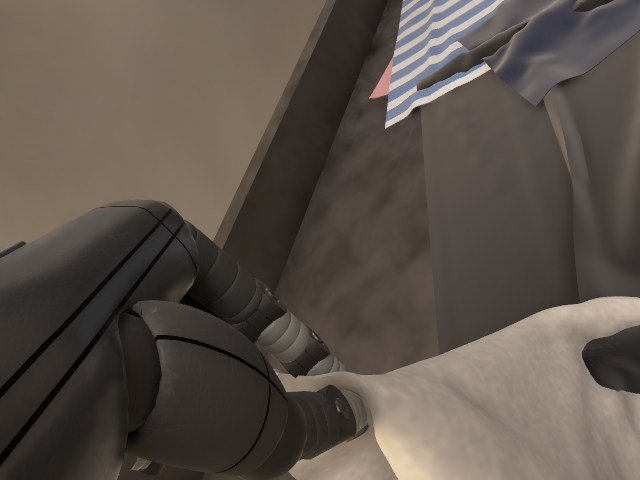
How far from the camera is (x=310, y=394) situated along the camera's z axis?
0.395ft

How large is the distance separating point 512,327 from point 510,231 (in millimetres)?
163

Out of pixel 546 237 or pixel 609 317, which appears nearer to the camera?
pixel 609 317

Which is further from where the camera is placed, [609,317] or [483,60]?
[483,60]

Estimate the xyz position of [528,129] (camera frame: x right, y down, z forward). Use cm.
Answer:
(17.3, -9.2, 40.8)

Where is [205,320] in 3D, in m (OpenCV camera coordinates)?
(-0.019, 0.014, 0.083)

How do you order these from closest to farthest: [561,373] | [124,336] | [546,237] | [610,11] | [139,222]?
[124,336] → [139,222] → [561,373] → [546,237] → [610,11]

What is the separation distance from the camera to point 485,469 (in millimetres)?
143

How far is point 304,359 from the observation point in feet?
0.474

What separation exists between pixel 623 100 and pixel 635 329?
205mm

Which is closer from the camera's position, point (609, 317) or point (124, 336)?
point (124, 336)

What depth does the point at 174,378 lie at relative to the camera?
74 mm

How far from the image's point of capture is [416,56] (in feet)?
1.987

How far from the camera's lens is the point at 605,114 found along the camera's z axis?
362 millimetres

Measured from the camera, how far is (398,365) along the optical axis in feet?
1.226

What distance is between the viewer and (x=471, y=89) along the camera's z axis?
49.3cm

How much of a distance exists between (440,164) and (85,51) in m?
0.573

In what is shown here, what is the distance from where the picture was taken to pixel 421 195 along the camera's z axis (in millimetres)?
461

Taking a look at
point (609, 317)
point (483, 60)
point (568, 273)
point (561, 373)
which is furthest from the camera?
point (483, 60)

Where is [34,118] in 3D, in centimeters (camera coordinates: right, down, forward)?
(-39.0, -16.6, 67.3)

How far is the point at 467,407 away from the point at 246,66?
886 millimetres

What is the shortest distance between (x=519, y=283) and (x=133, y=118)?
25.41 inches

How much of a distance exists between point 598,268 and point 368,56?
1.686 feet
